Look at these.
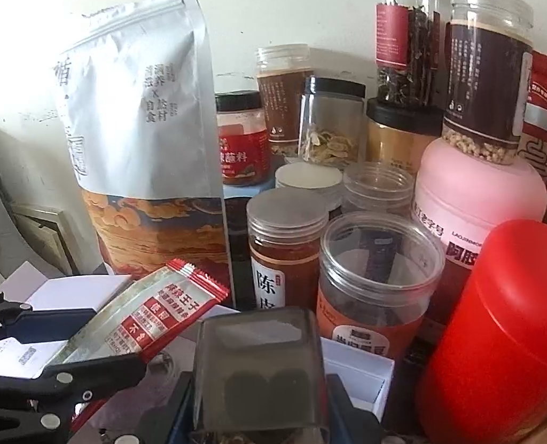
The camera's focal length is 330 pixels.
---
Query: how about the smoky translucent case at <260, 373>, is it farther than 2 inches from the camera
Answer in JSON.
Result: {"result": true}
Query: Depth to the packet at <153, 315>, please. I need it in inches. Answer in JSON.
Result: {"result_in": 6.4}
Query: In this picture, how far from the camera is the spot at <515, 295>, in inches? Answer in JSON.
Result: {"result_in": 4.8}
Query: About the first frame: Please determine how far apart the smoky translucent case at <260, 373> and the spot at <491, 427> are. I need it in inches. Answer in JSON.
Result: {"result_in": 6.3}
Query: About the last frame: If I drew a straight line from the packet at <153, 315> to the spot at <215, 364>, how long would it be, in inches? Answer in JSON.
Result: {"result_in": 3.0}
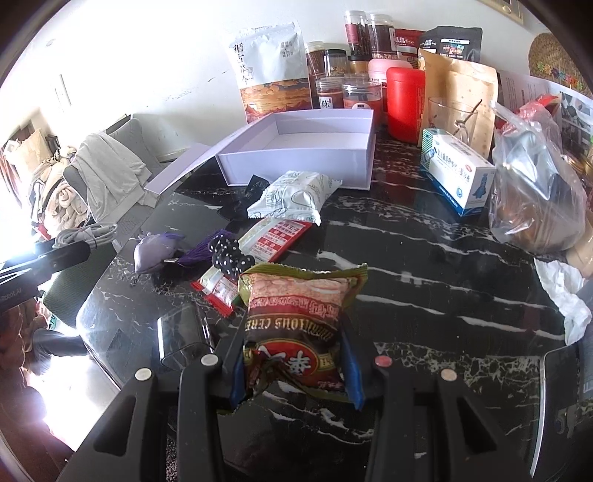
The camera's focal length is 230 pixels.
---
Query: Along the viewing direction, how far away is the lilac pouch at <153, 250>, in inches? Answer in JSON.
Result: {"result_in": 9.5}
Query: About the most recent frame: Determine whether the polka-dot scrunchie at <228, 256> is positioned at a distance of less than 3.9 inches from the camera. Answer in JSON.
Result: {"result": false}
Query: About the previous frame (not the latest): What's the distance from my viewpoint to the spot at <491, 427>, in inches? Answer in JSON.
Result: {"result_in": 5.4}
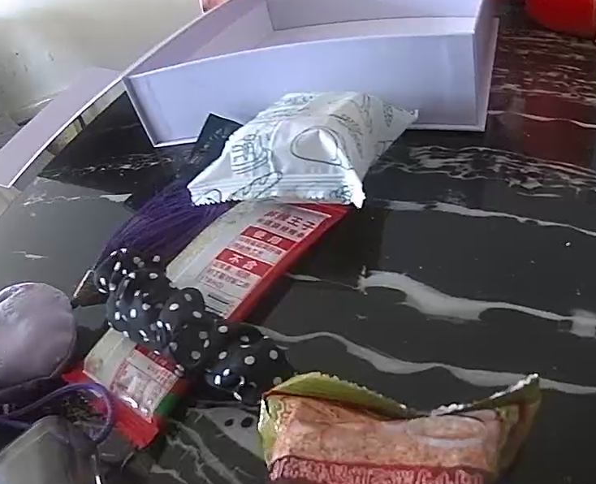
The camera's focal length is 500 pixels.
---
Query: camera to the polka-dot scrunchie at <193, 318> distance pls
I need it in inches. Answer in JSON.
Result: {"result_in": 7.0}
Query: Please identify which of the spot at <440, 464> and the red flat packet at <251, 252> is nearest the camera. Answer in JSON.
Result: {"result": "spot at <440, 464>"}
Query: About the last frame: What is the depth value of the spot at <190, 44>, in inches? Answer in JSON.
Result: {"result_in": 15.0}
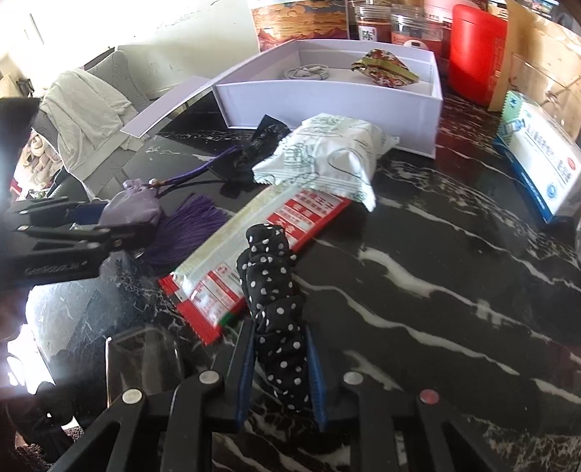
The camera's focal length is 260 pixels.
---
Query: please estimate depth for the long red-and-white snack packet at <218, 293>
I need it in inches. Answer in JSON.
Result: {"result_in": 5.7}
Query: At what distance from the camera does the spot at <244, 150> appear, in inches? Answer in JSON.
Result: {"result_in": 8.7}
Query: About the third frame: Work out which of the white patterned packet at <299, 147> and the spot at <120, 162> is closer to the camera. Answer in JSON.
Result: {"result": "white patterned packet at <299, 147>"}
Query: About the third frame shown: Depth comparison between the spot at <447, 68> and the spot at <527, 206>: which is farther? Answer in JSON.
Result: {"result": "spot at <447, 68>"}
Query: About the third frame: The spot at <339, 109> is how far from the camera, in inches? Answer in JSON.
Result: {"result_in": 8.8}
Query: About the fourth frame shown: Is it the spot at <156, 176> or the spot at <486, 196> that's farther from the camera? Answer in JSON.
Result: {"result": "spot at <156, 176>"}
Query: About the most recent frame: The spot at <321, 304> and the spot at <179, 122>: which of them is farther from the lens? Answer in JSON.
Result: {"result": "spot at <179, 122>"}
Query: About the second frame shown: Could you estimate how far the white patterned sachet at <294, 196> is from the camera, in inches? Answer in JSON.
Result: {"result_in": 8.9}
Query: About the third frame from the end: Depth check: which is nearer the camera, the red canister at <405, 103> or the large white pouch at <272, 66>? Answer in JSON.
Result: {"result": "red canister"}
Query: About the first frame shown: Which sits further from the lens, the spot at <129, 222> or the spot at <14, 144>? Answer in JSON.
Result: {"result": "spot at <14, 144>"}
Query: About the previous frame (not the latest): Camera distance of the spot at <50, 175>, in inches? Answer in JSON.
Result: {"result_in": 15.6}
